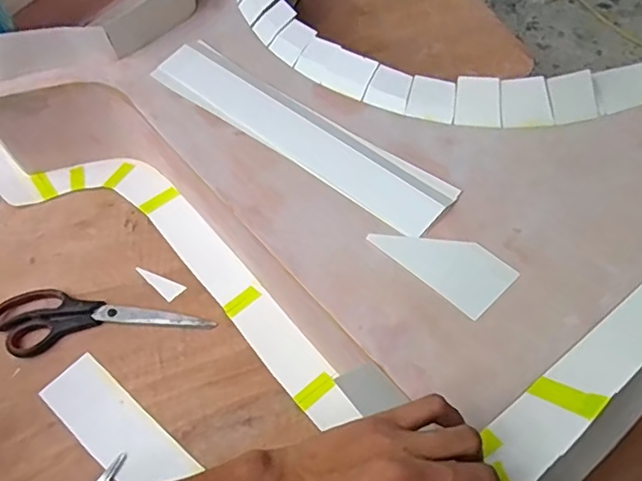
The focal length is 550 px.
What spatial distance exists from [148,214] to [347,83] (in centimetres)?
29.2

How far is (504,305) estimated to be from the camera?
1.436 ft

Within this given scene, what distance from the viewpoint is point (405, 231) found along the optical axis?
0.476 m

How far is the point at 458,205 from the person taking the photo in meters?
0.492

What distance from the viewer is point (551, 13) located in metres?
1.271

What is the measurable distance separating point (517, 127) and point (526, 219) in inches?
4.43

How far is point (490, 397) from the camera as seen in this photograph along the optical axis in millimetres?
400

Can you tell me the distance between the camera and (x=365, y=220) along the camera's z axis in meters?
0.484

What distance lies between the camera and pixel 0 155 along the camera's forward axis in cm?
73.2

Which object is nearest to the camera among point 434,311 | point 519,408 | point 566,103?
point 519,408

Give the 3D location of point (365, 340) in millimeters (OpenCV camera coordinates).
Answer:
(34, 78, 429)

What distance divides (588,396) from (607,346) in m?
0.050

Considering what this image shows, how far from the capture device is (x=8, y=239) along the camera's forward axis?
0.673 meters

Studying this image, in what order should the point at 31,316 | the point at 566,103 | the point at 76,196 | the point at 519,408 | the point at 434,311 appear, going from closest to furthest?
the point at 519,408, the point at 434,311, the point at 566,103, the point at 31,316, the point at 76,196

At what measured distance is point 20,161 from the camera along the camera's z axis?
0.705 metres

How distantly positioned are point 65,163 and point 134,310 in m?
0.254

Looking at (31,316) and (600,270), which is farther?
(31,316)

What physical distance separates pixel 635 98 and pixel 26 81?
655 millimetres

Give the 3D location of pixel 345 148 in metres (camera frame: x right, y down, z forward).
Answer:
(0.024, -0.089, 0.534)

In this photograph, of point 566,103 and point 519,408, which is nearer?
point 519,408

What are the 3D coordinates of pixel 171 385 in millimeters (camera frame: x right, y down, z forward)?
(-151, 146, 559)

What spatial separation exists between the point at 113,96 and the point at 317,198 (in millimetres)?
316

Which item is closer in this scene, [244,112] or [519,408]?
[519,408]
